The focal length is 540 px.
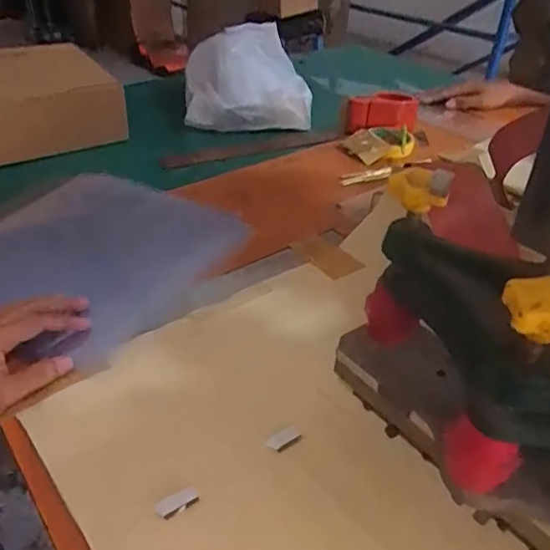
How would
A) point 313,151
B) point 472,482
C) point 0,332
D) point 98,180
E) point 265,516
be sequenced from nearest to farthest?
point 472,482 < point 265,516 < point 0,332 < point 98,180 < point 313,151

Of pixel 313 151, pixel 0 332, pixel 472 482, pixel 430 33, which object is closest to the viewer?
pixel 472 482

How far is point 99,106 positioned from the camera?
0.92 meters

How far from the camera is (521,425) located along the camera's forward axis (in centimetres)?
27.3

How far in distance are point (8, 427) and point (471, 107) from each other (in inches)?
40.94

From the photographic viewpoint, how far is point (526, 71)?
224 millimetres

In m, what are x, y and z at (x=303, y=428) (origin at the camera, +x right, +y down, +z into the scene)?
(0.025, 0.131, 0.464)

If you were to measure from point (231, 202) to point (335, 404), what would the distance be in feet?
1.58

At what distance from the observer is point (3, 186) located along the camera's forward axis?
3.101ft

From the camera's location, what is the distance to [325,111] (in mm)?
1321

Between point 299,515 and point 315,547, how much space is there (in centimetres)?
2.5

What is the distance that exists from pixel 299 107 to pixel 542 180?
837 millimetres

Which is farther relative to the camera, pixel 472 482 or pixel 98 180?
pixel 98 180

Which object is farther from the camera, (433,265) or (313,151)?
(313,151)

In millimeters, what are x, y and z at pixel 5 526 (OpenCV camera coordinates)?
(-612, 570, 1233)

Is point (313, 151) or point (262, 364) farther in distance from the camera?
point (313, 151)

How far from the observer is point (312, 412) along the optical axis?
0.48 metres

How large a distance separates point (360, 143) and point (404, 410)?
2.139ft

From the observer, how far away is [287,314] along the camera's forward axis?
1.958 feet

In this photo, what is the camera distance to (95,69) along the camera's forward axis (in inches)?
35.35

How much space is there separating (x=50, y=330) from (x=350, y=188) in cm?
48.8

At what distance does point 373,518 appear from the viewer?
41.1 cm

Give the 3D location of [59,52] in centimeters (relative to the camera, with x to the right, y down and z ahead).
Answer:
(-38.0, -39.3, 95.8)
